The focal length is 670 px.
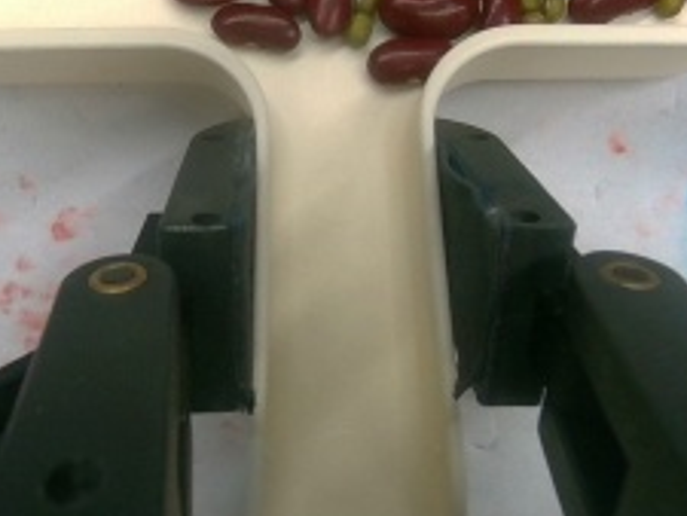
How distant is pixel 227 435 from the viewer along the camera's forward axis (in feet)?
0.332

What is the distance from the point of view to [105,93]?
0.375ft

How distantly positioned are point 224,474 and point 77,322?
4.8 centimetres

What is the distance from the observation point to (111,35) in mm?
88

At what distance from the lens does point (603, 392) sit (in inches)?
2.52

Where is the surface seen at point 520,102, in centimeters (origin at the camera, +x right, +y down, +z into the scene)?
(3.1, -2.8, 11.8)

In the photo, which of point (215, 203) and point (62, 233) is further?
point (62, 233)

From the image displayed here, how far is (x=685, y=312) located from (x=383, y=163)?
0.051 metres

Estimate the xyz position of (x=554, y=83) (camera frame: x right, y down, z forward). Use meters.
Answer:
(0.038, -0.031, 0.119)

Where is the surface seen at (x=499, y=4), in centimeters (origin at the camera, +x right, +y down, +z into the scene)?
(2.5, -4.1, 10.7)

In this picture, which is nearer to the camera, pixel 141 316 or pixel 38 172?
pixel 141 316

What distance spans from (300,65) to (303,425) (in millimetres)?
57

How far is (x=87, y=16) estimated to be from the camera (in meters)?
0.108

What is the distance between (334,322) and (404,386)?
0.046 ft

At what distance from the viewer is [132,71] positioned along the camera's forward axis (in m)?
0.100

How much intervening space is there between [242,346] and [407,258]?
35mm

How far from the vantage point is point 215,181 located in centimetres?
8.0

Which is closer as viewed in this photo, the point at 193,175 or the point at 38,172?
the point at 193,175

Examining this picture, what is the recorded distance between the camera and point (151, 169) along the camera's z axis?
114mm

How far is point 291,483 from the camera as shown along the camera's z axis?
0.317 ft

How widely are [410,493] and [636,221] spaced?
6.1cm
